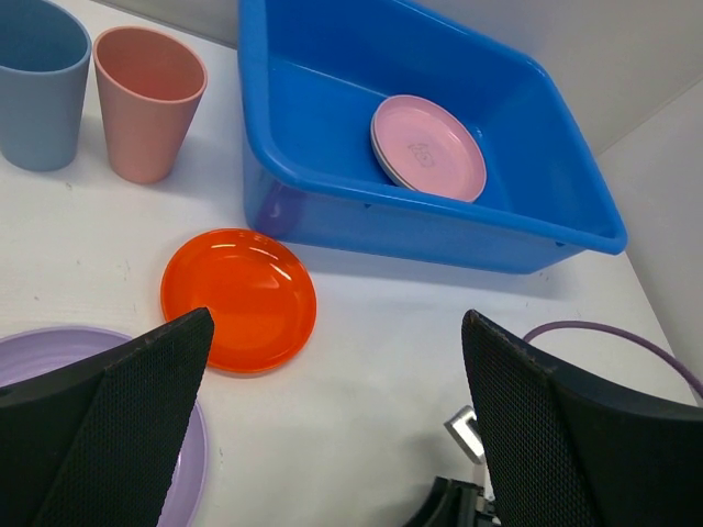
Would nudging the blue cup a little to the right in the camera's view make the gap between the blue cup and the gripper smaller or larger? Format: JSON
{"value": "smaller"}
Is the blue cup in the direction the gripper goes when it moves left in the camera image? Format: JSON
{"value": "yes"}
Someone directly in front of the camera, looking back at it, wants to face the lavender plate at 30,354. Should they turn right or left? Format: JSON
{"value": "right"}
